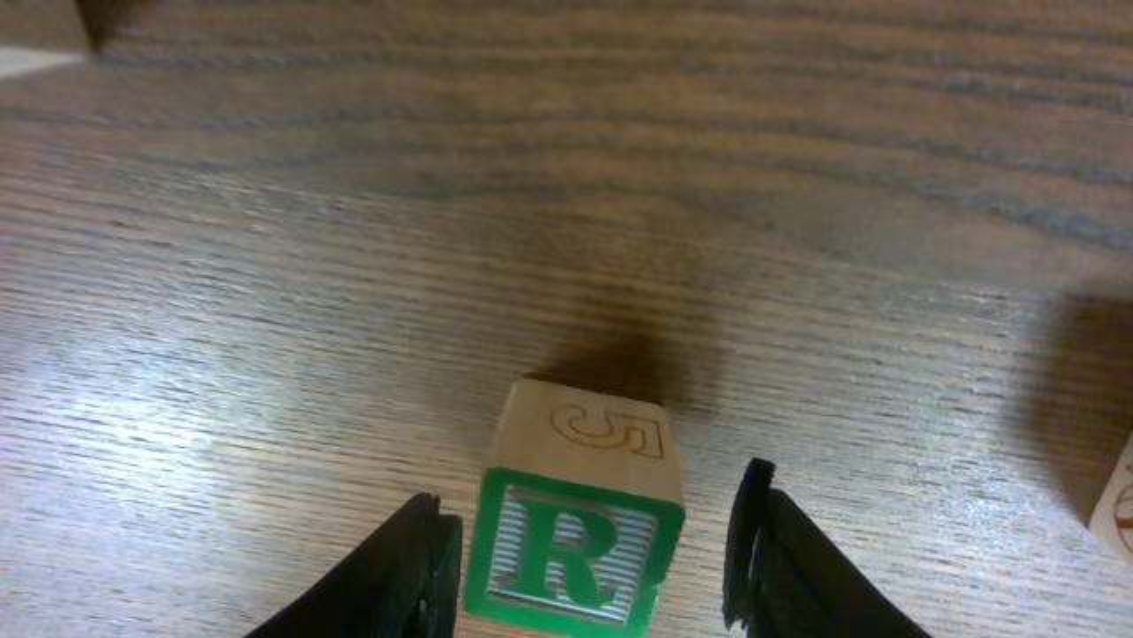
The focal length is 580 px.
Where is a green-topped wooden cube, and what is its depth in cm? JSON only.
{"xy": [579, 516], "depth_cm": 8.5}
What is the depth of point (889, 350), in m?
0.104
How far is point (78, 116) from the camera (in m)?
0.102
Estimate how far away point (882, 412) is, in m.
0.108
